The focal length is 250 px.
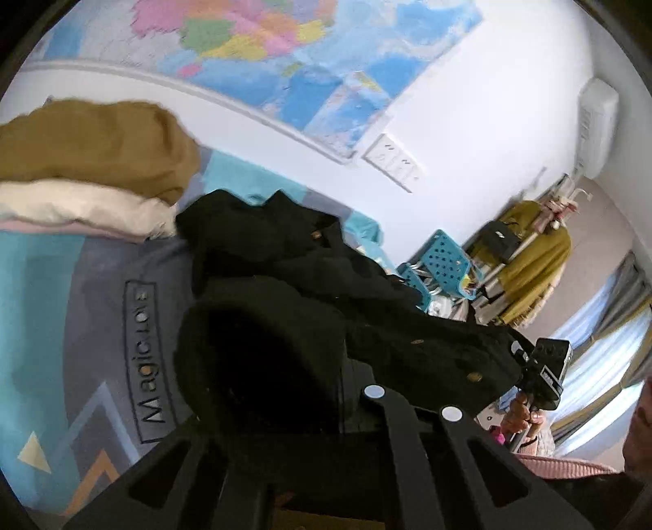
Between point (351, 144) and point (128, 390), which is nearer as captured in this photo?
point (128, 390)

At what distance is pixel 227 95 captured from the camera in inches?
12.68

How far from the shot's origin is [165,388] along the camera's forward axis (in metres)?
0.165

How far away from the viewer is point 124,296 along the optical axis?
0.607 feet

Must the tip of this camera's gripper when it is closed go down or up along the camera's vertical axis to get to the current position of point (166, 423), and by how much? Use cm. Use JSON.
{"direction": "down", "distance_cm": 7.7}

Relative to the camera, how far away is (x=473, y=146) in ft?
1.989

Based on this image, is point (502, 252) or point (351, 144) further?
point (502, 252)

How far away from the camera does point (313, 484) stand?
50mm

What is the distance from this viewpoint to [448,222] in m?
0.900

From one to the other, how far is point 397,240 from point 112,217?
2.790ft

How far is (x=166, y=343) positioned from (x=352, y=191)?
55.8cm

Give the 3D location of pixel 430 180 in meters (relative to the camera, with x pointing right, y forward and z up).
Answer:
(0.328, 0.676, 0.309)

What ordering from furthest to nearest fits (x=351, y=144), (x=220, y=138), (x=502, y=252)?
(x=502, y=252) → (x=351, y=144) → (x=220, y=138)

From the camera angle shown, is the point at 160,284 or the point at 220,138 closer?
the point at 160,284

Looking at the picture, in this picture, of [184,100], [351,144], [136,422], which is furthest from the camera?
[351,144]

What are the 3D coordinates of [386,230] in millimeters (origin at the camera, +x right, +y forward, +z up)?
(208, 805, 167)

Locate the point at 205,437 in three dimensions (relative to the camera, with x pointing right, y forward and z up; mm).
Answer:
(-36, 61, -48)

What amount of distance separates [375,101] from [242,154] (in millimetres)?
300

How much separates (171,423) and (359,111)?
58.6 cm

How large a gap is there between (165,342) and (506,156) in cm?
110.3

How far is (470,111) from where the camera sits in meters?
0.493

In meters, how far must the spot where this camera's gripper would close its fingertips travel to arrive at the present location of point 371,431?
0.065

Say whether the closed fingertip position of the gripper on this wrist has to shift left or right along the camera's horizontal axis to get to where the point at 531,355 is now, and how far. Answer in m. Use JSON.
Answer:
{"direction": "right", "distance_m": 0.295}

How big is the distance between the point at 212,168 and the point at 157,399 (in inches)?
15.84

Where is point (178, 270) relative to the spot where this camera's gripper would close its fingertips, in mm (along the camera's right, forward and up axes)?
(-161, 118, 47)

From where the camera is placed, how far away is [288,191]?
528 mm

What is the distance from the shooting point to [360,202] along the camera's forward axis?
0.659 m
